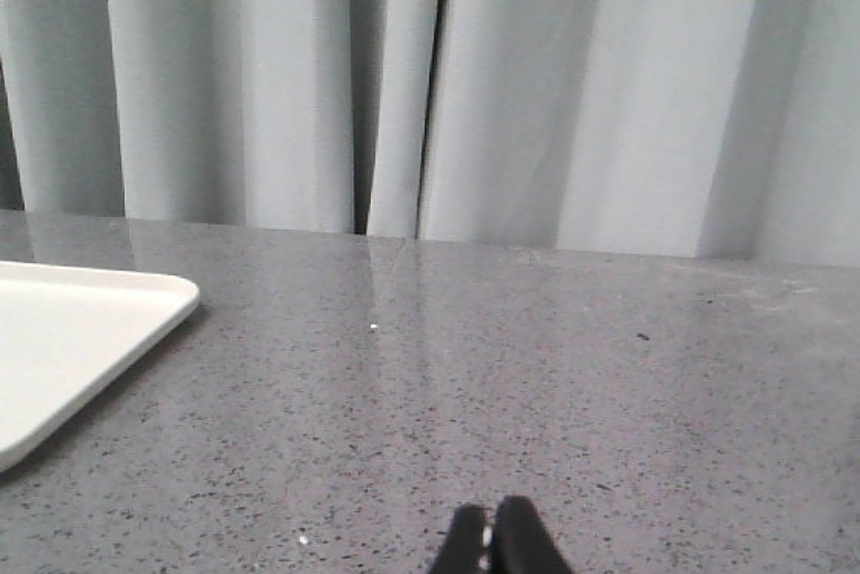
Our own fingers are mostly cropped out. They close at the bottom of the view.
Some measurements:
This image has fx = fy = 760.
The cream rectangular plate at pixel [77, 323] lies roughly 14.7 inches from the fingertips.
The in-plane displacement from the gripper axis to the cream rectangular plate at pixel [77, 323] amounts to 8.9 inches left and 2.3 inches down.
